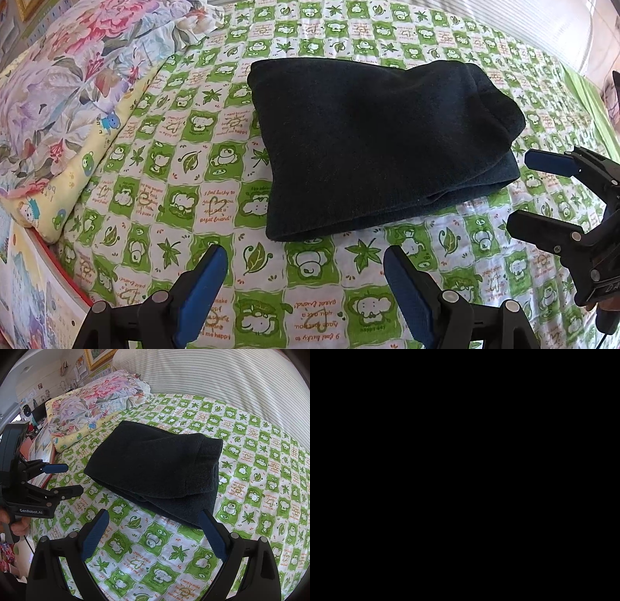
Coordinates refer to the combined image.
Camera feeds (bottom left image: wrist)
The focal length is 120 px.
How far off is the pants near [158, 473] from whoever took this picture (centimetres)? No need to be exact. 15 cm or so.
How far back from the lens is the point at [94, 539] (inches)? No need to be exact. 3 in from the camera.
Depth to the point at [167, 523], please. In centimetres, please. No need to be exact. Estimated at 17 cm.
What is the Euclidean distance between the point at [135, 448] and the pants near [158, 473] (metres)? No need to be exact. ~0.06 m
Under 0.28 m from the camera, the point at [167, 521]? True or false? True
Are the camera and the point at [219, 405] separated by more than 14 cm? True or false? True
